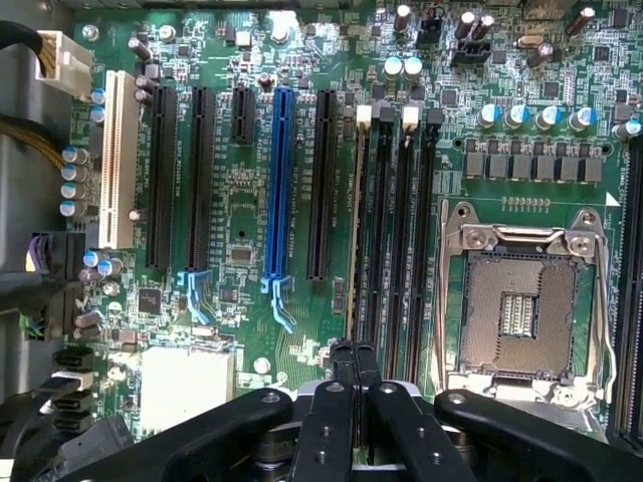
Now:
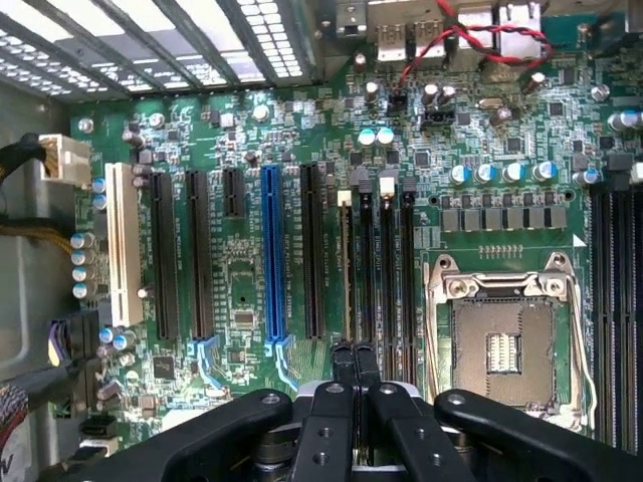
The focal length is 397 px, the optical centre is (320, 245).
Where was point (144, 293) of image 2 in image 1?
[136, 215]
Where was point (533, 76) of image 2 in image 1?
[582, 12]
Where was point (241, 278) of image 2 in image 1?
[242, 211]
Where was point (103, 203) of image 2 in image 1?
[102, 115]
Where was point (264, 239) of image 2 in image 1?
[271, 169]
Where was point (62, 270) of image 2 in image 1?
[50, 185]
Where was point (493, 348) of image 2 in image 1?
[508, 309]
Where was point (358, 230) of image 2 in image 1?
[373, 169]
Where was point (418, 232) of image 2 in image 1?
[438, 176]
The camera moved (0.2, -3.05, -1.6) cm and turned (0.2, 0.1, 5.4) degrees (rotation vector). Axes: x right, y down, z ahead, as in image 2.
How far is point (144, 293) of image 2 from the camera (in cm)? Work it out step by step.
Match in image 1: (136, 215)
Lens distortion: small
Without the rotation = (136, 215) rotated by (-0.2, -0.1, -5.4) degrees = (133, 234)
Disparity in y = 234 − 293 = -59 px
Pixels from centre = 234 − 245 = -11 px
Depth = (focal length × move down − pixels from centre × move ahead) ÷ disparity = (397 × (-3.05) − (-11) × (-1.6)) ÷ (-59) = (-1210.85 − 17.6) ÷ (-59) = -1228.45 ÷ (-59) = 20.8 cm
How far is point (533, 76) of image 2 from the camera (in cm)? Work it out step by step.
Match in image 1: (582, 12)
Lens distortion: small
Without the rotation = (582, 12) rotated by (-0.2, -0.1, -5.4) degrees = (558, -9)
Disparity in y = -9 − 76 = -85 px
Pixels from centre = -9 − 245 = -254 px
Depth = (focal length × move down − pixels from centre × move ahead) ÷ disparity = (397 × (-3.05) − (-254) × (-1.6)) ÷ (-85) = (-1210.85 − 406.4) ÷ (-85) = -1617.25 ÷ (-85) = 19.0 cm
